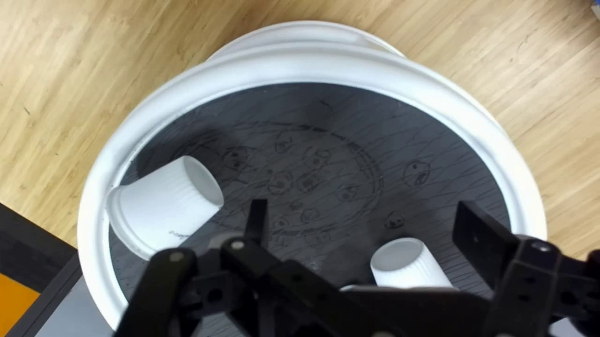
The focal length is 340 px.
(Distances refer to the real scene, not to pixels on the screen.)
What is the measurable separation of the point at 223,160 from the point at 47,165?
0.326 metres

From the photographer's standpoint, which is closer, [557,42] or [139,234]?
[139,234]

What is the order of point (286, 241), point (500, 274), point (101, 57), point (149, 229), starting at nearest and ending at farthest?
1. point (500, 274)
2. point (149, 229)
3. point (286, 241)
4. point (101, 57)

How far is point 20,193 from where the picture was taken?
0.425 metres

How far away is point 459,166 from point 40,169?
452 mm

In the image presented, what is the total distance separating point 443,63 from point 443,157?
0.182m

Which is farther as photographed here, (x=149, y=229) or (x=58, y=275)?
(x=58, y=275)

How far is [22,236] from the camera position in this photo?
1.520 m

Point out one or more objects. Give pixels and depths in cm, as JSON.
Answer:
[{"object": "can", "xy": [164, 208], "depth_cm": 17.8}]

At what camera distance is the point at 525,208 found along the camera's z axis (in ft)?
0.660

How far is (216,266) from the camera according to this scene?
0.113 m

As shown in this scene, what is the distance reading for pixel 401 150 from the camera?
0.196 metres

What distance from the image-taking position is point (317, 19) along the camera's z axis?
12.73 inches

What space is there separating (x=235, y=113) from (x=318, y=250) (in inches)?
4.24

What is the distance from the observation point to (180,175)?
17.5 cm

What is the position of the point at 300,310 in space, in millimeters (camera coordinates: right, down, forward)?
(0, 33, 81)

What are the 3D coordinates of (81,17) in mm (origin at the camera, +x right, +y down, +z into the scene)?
(-209, -146, 330)

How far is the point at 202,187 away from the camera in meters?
0.180
